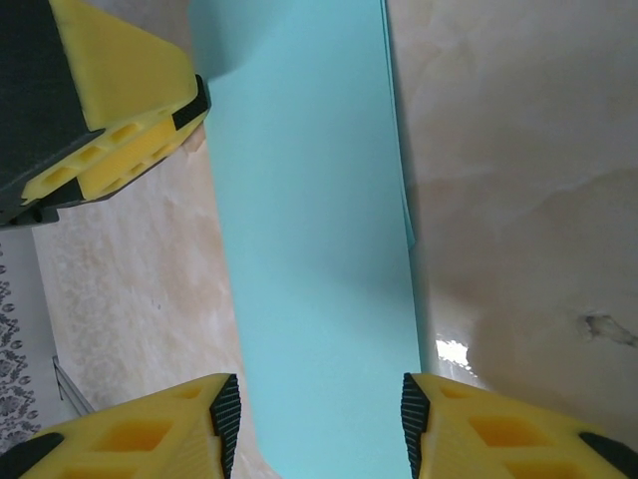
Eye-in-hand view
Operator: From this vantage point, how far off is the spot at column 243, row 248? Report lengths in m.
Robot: Close to 0.163 metres.
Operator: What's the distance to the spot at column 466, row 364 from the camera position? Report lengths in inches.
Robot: That's 3.9 inches.
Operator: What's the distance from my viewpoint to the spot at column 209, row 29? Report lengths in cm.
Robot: Roughly 15.2 centimetres.
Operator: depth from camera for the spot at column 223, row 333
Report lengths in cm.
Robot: The depth is 19.0 centimetres.
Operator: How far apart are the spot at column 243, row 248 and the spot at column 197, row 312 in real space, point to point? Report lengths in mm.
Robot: approx 65 millimetres
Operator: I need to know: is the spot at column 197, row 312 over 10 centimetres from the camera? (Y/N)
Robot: Y
